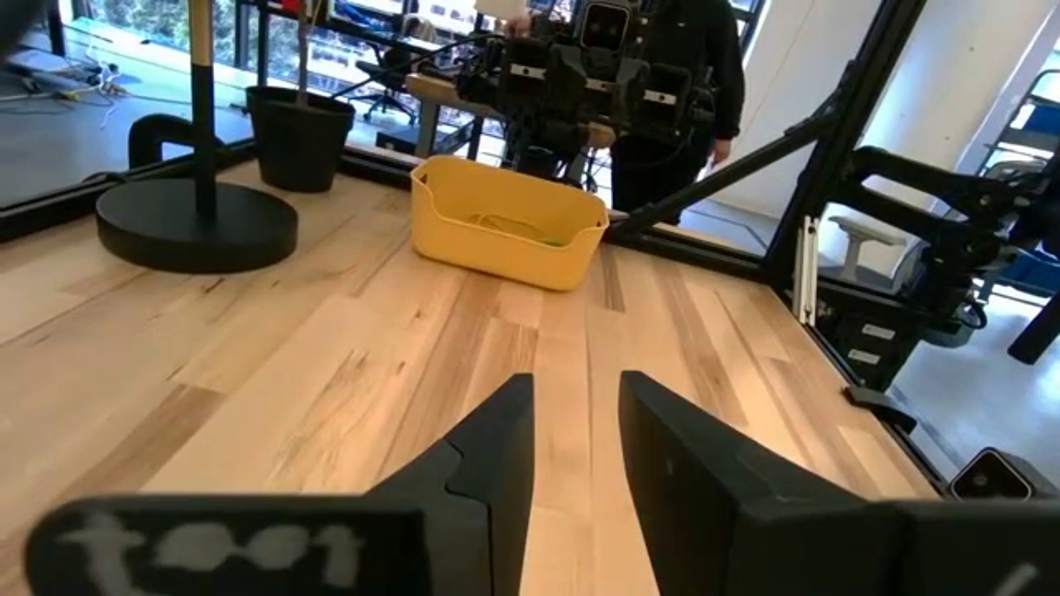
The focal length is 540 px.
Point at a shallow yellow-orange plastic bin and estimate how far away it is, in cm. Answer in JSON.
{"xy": [499, 201], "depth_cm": 65.1}
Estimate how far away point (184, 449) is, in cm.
27.4
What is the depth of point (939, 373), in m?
2.77
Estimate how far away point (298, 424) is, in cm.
30.9
